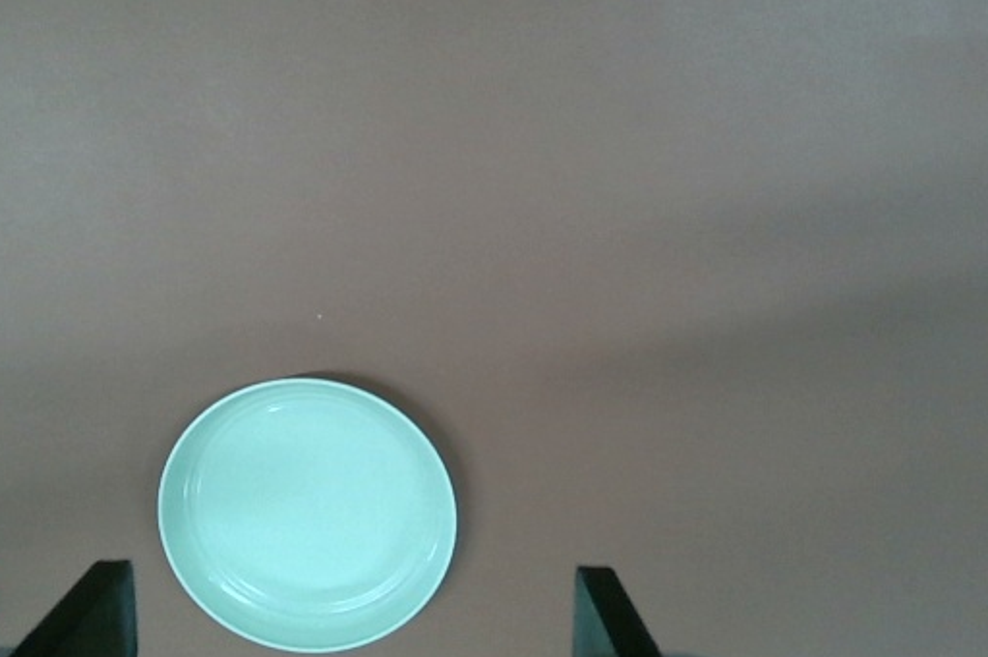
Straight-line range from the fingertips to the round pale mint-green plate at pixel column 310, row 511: 362 mm.
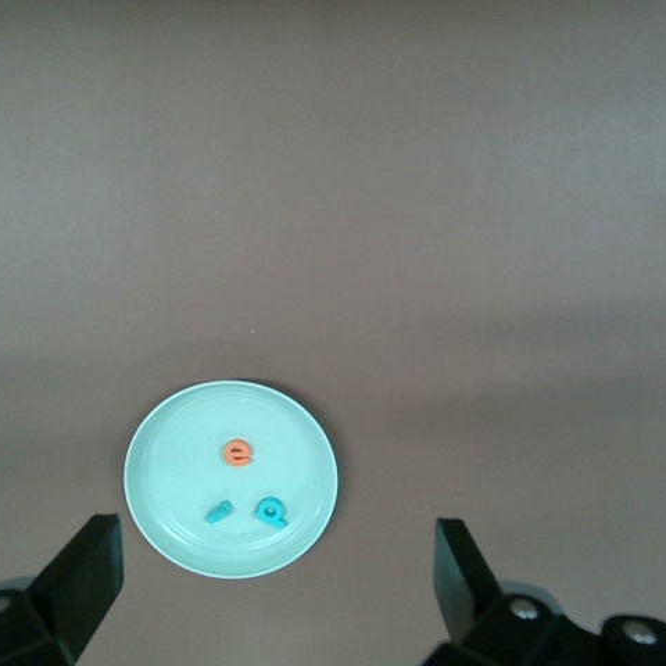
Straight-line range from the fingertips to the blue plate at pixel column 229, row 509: 376 mm.
